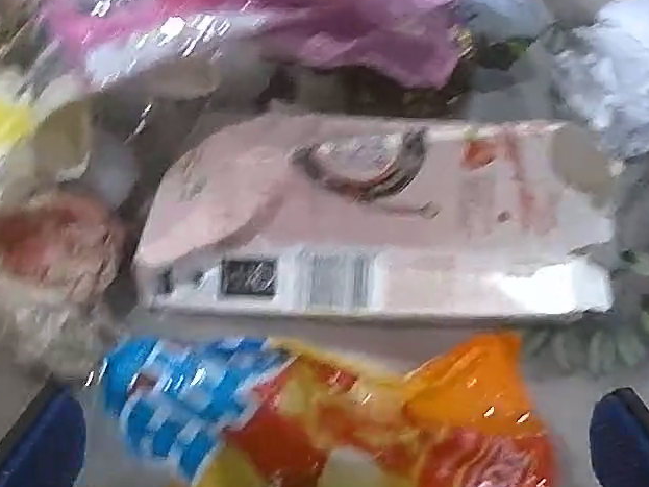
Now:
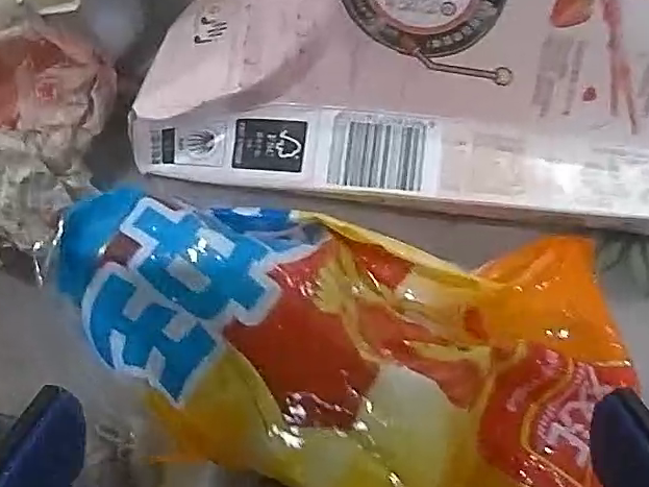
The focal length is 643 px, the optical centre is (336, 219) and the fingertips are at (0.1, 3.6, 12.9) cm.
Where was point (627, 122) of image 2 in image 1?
[538, 236]
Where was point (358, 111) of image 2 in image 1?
[317, 246]
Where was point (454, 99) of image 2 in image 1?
[393, 231]
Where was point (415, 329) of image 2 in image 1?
[362, 421]
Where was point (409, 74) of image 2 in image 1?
[355, 215]
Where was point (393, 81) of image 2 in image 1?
[343, 221]
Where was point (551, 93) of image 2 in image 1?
[472, 219]
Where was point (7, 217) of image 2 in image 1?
[50, 354]
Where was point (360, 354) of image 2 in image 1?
[319, 443]
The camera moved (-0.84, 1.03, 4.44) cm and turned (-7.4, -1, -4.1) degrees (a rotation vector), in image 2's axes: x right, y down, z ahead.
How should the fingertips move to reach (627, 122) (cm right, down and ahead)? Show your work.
Same point in image 1: (538, 236)
Lens distortion: too large to triangulate
Depth by eye ≈ 16.4 cm
Right of the camera ≈ 8.1 cm
Down from the camera ≈ -2.7 cm
Offset = (right, down, depth) - fingertips = (8.1, -2.7, 16.4) - (0.1, 3.6, 12.9) = (8.0, -6.3, 3.5) cm
Between the fingers? no
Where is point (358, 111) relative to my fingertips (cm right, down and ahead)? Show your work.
Same point in image 1: (317, 246)
Lens distortion: small
With the camera's turn undone = (317, 246) rotated by (7.4, 1, 4.1) degrees = (329, 162)
Shift in y = 162 - 111 = 51 px
Pixels from centre = 162 - 219 = -57 px
Depth = (focal length × move down - pixels from centre × move ahead) / shift = (643 × 1.03 - (-57) × 4.44) / 51 = (662.29 - (-253.08)) / 51 = 915.37 / 51 = 17.9 cm
Right of the camera = (x - centre x) × depth / focal length = (358 - 336) × 17.9 / 643 = 0.6 cm
Down from the camera = (y - centre y) × depth / focal length = (111 - 219) × 17.9 / 643 = -3.0 cm
Offset = (right, down, depth) - fingertips = (0.6, -3.0, 17.9) - (0.1, 3.6, 12.9) = (0.5, -6.6, 5.0) cm
Between the fingers? no
